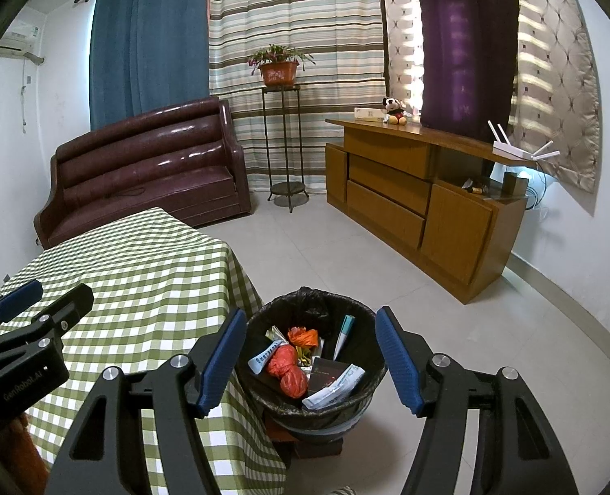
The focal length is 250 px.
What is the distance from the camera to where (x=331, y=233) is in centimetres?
159.9

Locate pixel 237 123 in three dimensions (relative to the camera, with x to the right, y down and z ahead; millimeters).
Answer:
(-634, -1154, 2071)

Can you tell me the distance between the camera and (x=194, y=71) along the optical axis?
5.667 ft

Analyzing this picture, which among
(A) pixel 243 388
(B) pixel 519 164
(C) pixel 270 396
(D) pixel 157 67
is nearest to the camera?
(A) pixel 243 388

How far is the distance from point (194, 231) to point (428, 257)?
103.8 cm

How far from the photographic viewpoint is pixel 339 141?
1.777 metres

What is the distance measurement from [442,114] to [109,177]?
257.1 centimetres

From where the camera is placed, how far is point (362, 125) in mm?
1167

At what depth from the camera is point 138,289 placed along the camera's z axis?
0.320m

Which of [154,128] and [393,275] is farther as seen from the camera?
[154,128]

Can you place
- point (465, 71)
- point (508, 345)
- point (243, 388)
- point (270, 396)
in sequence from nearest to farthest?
point (243, 388) → point (270, 396) → point (508, 345) → point (465, 71)

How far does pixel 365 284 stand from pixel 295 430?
934 millimetres

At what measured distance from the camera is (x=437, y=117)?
1.235 meters

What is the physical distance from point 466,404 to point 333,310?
369 mm

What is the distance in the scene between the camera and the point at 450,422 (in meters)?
0.046

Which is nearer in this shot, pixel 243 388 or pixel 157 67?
pixel 243 388

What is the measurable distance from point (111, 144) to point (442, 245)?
2.593 meters

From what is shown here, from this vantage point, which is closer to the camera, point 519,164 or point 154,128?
point 519,164

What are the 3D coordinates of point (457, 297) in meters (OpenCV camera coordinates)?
(0.713, 0.234, 1.002)

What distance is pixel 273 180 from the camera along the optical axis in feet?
7.095

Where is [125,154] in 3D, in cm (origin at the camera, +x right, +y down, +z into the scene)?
(-157.6, -81.6, 166.7)

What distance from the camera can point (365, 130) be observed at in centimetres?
122.2

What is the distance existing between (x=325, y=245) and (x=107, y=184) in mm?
1892
